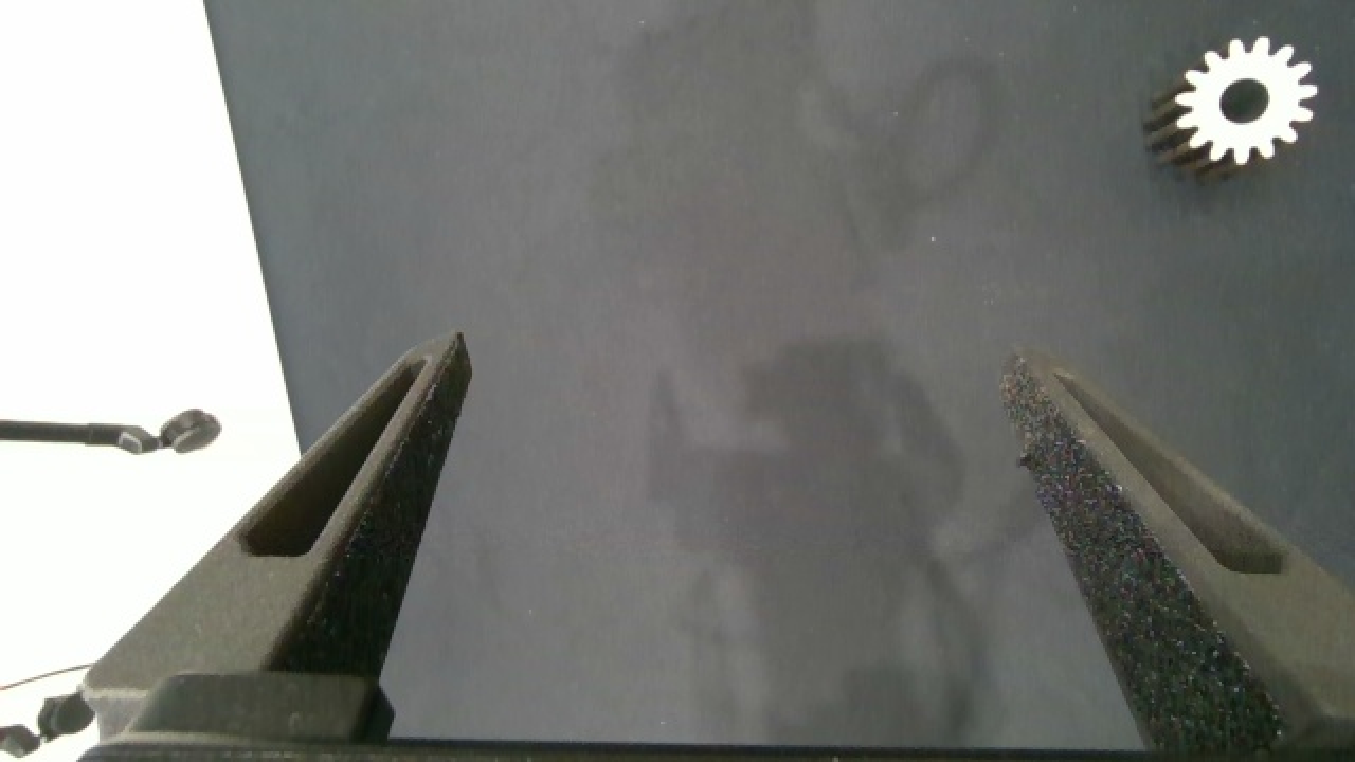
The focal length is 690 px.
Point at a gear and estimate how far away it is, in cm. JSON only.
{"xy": [1231, 109], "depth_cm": 24.9}
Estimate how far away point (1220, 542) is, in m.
0.084
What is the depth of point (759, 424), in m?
0.306
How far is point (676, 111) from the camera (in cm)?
30.1
